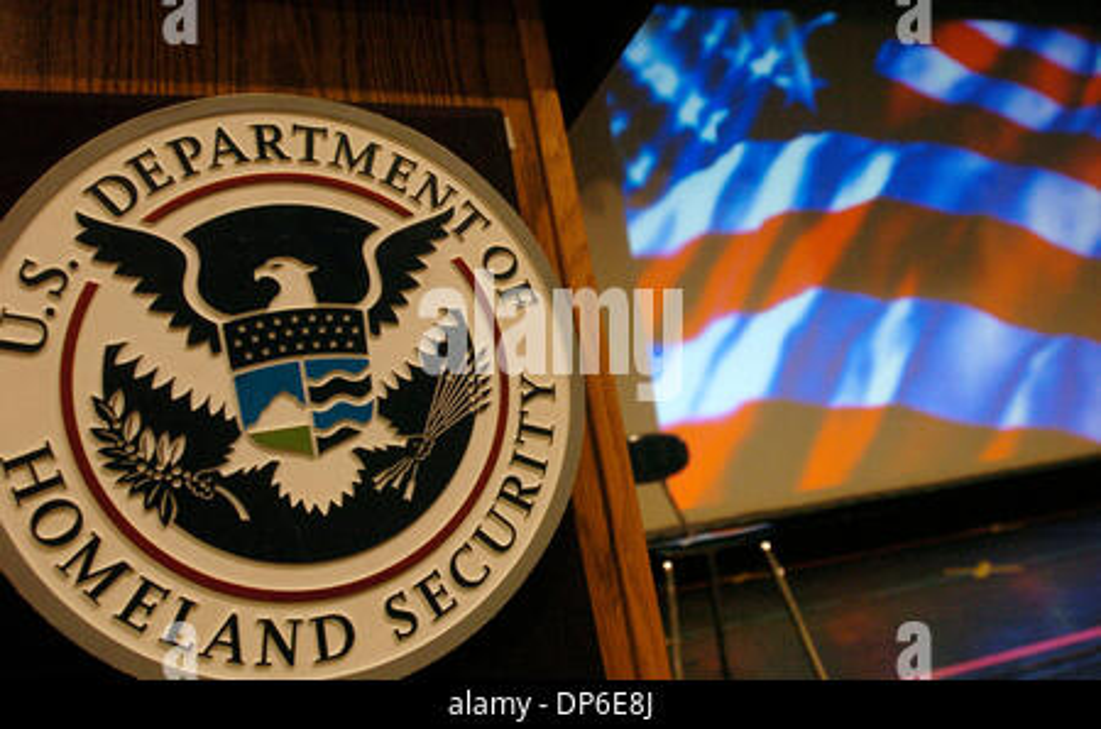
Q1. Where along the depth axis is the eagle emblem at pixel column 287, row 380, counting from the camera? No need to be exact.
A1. ~94 cm

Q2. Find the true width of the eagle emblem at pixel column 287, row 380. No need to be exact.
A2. ~34 cm

